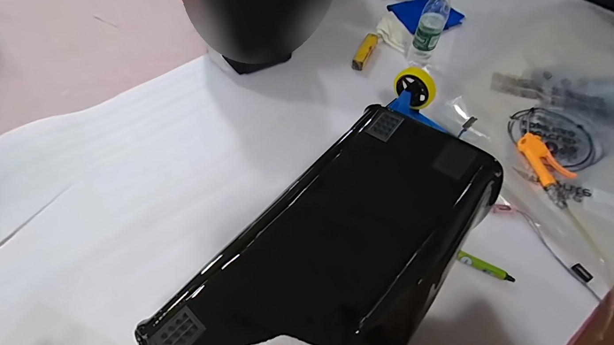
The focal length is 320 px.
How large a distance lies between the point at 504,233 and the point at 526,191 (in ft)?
0.334

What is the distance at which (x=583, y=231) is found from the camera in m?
0.664

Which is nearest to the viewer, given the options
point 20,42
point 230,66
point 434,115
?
point 434,115

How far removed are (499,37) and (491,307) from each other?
1040 mm

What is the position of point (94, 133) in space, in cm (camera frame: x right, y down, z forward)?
(-53.6, -9.9, 81.4)

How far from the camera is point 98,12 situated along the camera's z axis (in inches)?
42.71

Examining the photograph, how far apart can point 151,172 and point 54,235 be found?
0.229 metres

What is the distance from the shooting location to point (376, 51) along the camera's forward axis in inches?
36.93

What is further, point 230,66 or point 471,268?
point 230,66

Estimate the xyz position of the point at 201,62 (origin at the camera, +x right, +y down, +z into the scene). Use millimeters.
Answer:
(-294, -308, 901)

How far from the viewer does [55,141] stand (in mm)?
795

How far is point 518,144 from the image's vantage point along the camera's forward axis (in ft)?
2.544

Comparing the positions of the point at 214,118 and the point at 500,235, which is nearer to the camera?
the point at 500,235

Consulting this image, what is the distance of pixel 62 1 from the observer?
112.8 cm

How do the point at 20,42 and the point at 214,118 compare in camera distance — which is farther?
the point at 20,42

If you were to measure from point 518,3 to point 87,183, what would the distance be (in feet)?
4.700

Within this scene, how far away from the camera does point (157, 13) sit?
1052 mm

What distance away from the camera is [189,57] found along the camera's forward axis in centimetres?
94.2

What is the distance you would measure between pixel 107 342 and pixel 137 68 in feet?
2.368

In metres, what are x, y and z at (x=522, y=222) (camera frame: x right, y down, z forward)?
(0.457, 0.106, 0.682)

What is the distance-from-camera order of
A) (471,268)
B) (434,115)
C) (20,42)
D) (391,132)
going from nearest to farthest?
(391,132), (471,268), (434,115), (20,42)

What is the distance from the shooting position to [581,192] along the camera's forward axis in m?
0.725

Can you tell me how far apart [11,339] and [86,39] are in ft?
2.805
